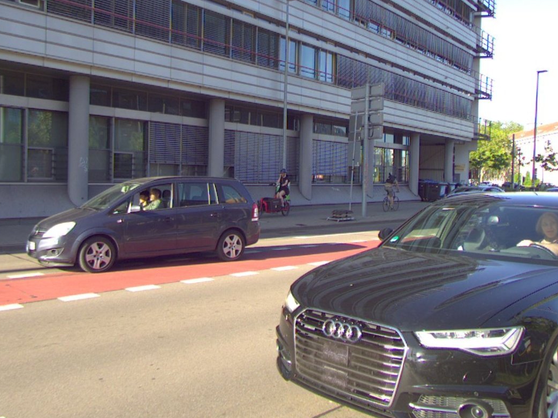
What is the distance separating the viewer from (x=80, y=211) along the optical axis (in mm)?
9121

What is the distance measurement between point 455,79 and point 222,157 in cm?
2289

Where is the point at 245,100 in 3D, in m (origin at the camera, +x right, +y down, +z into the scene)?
(-1.37, -4.23, 21.25)

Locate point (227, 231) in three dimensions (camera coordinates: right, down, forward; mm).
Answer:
(-1005, 412, 10268)

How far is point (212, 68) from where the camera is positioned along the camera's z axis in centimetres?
1908

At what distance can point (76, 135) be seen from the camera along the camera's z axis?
1561cm

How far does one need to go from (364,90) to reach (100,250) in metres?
16.1

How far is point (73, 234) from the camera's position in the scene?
855 centimetres

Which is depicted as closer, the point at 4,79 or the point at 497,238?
the point at 497,238

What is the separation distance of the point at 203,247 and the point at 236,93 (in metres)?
11.4

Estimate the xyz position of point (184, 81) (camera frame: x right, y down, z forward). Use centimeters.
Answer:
(-332, -430, 1819)

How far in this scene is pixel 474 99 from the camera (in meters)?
44.9

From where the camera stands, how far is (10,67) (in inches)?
577

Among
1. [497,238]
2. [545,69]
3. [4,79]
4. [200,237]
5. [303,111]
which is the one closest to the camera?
[497,238]

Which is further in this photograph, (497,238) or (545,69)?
(545,69)

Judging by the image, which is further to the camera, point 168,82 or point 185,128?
point 185,128

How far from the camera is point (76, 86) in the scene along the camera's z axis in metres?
15.5

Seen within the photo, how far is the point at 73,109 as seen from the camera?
15.6 metres

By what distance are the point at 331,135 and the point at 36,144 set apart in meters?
15.7

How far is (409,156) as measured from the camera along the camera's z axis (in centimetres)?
3519

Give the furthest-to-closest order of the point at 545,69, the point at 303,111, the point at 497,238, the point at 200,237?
the point at 545,69 > the point at 303,111 > the point at 200,237 > the point at 497,238

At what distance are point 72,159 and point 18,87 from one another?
8.26 feet

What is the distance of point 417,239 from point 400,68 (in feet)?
90.0
